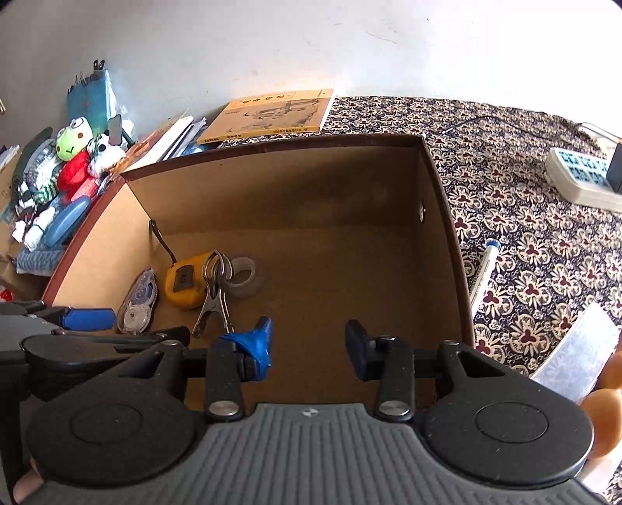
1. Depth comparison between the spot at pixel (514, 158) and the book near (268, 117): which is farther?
The farther one is the book near (268, 117).
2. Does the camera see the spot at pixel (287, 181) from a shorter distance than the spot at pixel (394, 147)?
no
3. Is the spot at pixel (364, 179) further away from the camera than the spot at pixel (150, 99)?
no
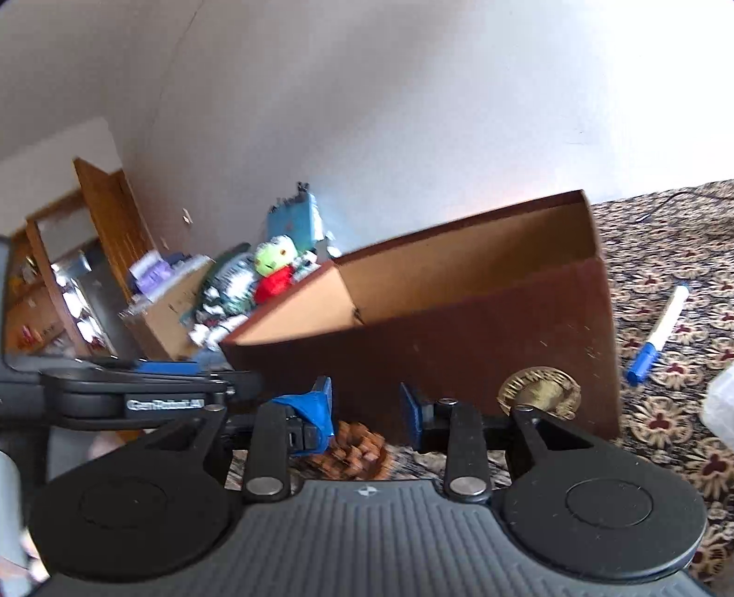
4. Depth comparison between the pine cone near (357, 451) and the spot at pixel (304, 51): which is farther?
The farther one is the spot at pixel (304, 51).
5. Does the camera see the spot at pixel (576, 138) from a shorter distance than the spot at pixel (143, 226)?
yes
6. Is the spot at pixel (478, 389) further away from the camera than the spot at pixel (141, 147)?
no
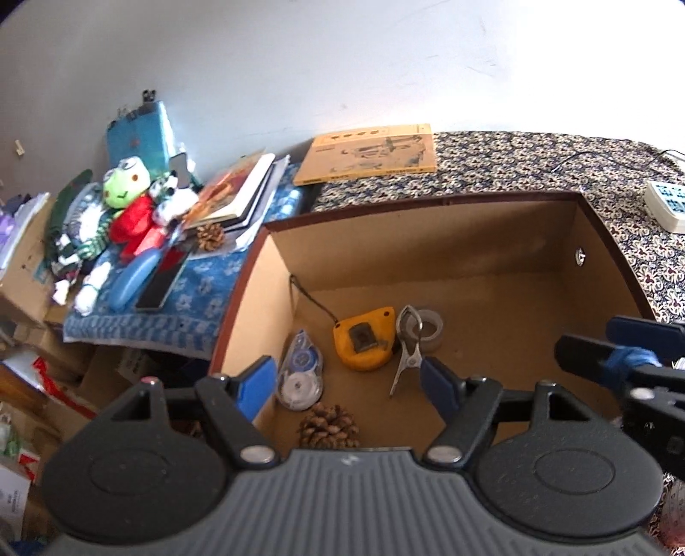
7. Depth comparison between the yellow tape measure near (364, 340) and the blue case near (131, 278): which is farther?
The farther one is the blue case.
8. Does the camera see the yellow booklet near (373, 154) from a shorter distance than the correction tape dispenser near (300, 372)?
no
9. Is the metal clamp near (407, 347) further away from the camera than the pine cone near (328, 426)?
yes
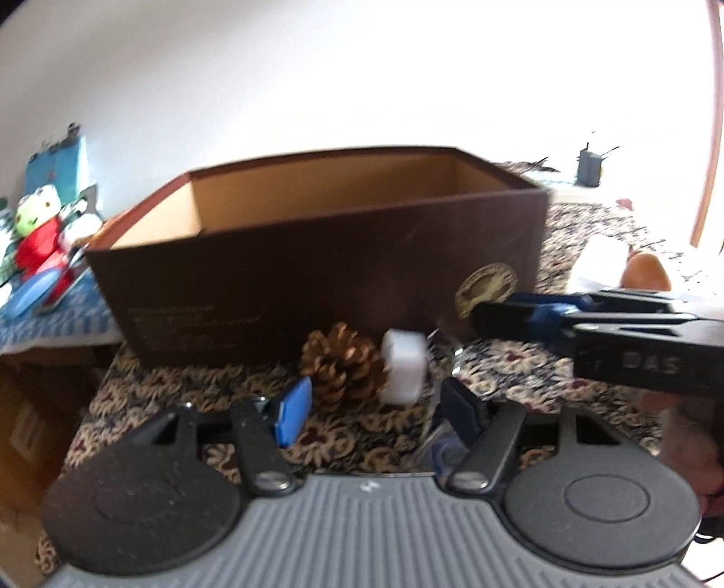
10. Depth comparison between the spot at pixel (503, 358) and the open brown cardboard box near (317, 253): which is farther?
The farther one is the spot at pixel (503, 358).
